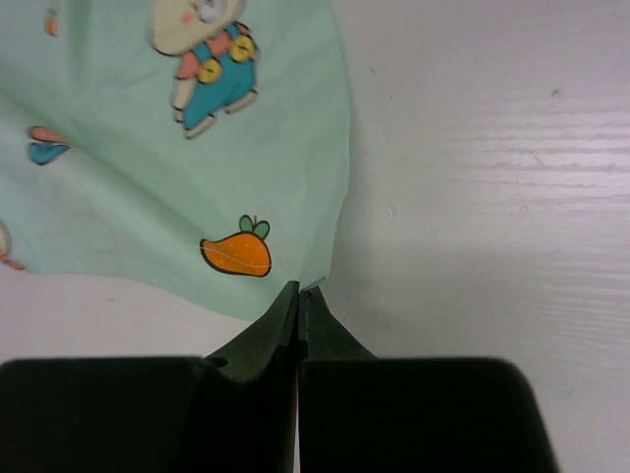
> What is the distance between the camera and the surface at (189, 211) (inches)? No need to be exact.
The distance from the camera to the surface at (189, 211) is 9 in.
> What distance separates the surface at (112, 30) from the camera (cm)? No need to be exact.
The surface at (112, 30) has a depth from the camera of 24 cm.
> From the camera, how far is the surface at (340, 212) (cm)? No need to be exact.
Looking through the camera, the surface at (340, 212) is about 20 cm away.
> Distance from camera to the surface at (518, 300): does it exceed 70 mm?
Yes
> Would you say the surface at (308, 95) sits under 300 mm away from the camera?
Yes
